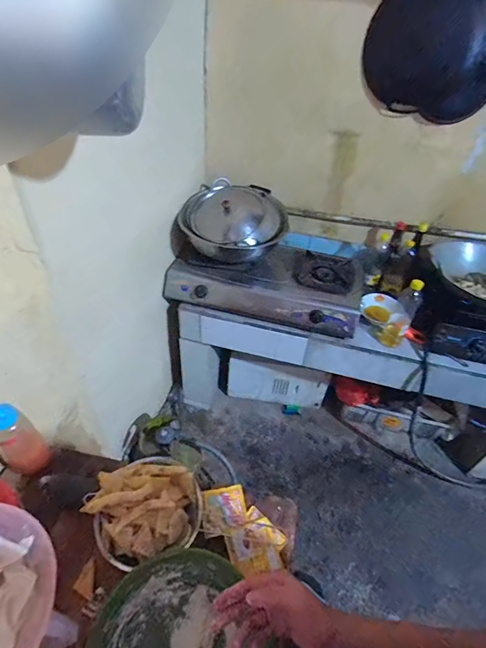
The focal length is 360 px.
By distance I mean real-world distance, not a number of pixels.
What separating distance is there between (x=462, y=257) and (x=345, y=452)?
92.1cm

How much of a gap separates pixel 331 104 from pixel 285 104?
217 mm

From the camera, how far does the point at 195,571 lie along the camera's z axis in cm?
56.0

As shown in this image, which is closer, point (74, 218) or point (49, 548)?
point (49, 548)

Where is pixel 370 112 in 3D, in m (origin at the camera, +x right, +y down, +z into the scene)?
(0.423, -0.701, 1.201)

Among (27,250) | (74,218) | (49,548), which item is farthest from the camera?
(74,218)

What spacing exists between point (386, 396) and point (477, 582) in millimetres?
701

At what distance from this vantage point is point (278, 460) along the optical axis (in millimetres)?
1526

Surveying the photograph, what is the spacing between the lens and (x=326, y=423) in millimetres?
1650

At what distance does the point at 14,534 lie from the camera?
0.43m

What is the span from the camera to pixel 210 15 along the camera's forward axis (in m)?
1.11

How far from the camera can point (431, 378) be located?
1234mm

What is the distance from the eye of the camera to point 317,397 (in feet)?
5.38

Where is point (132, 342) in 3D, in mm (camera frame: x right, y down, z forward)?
(-501, 85, 1646)

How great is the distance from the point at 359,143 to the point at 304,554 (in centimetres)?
149.2

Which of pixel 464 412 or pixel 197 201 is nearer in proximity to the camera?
pixel 197 201

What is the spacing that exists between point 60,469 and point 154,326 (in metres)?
0.97

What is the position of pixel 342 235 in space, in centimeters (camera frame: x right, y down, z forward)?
(39.5, -35.3, 144.5)

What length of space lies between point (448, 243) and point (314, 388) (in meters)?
0.79

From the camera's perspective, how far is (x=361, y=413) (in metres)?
1.61

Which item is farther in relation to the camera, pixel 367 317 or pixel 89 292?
pixel 89 292

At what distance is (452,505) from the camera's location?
143.6 centimetres

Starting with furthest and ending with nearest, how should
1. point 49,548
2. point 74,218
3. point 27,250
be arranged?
point 74,218
point 27,250
point 49,548
